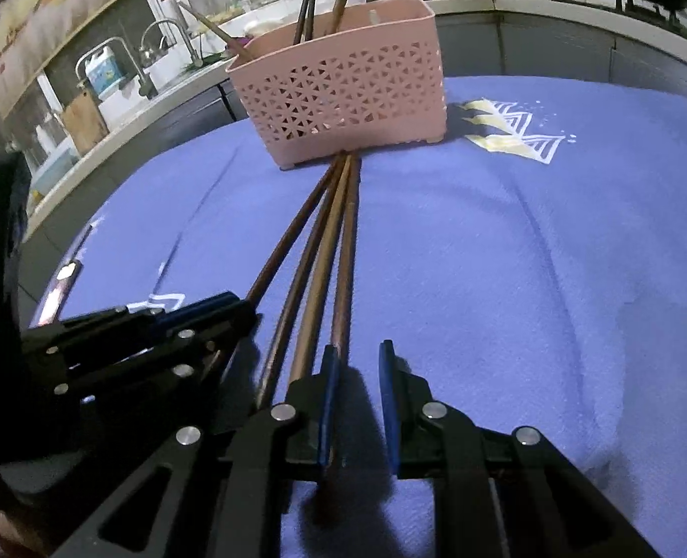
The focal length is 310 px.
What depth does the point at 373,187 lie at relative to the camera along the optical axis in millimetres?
206

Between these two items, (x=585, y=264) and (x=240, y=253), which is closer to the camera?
(x=585, y=264)

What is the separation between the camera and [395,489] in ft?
0.32

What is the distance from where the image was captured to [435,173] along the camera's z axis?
198mm

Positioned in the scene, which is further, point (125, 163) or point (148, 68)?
point (148, 68)

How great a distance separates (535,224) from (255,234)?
7.27 inches

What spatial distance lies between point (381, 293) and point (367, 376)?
43 mm

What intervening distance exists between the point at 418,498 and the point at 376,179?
195 millimetres

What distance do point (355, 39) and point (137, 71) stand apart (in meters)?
1.08

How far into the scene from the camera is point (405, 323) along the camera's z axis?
5.45 inches

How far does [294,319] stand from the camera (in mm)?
159

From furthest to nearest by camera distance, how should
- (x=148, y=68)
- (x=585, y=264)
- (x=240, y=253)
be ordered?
1. (x=148, y=68)
2. (x=240, y=253)
3. (x=585, y=264)

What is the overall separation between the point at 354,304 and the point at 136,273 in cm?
22.3

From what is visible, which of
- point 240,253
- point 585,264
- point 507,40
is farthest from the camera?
point 507,40

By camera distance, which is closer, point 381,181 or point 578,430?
point 578,430

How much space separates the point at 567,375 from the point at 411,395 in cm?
7.3

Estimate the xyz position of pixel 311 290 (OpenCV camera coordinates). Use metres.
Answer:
(-0.017, 0.006, 0.163)

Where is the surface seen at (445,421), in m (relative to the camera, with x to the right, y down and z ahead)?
(0.026, 0.037, 0.071)

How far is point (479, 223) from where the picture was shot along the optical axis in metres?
0.16

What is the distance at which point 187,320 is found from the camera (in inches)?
5.53

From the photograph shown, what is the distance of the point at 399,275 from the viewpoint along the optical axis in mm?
155

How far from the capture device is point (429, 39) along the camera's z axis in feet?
0.51

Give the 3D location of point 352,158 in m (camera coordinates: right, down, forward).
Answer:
(0.007, -0.095, 0.230)
